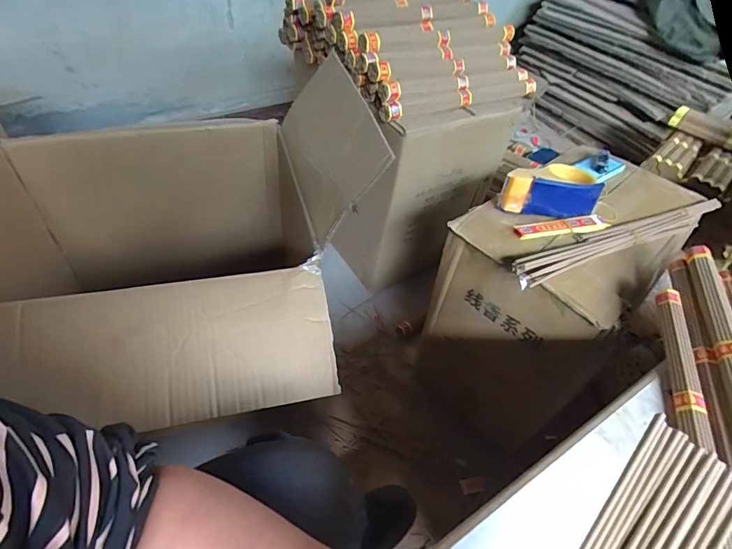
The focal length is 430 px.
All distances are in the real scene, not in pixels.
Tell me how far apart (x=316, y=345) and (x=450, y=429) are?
0.45 meters

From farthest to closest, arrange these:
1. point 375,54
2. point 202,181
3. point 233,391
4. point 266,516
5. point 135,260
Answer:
point 135,260 > point 202,181 > point 375,54 > point 233,391 > point 266,516

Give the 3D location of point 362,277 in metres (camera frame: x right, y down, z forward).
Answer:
(-0.010, 0.008, 1.077)

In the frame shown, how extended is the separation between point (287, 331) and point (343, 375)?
1.423 ft

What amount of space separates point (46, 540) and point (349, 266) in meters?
0.88

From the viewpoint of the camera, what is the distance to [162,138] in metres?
0.72

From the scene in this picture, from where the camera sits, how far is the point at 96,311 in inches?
18.23

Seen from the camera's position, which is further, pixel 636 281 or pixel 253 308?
pixel 636 281

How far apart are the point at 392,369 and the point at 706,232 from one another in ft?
2.85

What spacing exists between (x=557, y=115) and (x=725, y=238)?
79.7 cm

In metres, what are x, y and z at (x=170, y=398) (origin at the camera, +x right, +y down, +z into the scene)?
(-0.206, 0.131, 0.455)

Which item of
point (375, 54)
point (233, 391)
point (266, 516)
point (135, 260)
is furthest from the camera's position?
point (135, 260)

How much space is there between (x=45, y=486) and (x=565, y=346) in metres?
0.72

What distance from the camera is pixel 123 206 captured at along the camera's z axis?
2.693 ft

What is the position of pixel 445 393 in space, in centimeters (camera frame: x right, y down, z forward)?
(16.2, 24.1, 87.1)

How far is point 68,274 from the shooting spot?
2.718 ft

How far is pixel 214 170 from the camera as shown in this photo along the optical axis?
805 millimetres

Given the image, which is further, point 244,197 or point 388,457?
point 244,197

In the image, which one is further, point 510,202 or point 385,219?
point 385,219

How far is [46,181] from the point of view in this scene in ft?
2.48

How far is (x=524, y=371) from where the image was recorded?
78.2 centimetres

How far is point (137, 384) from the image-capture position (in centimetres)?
45.5

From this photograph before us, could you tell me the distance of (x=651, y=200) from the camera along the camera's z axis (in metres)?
0.72
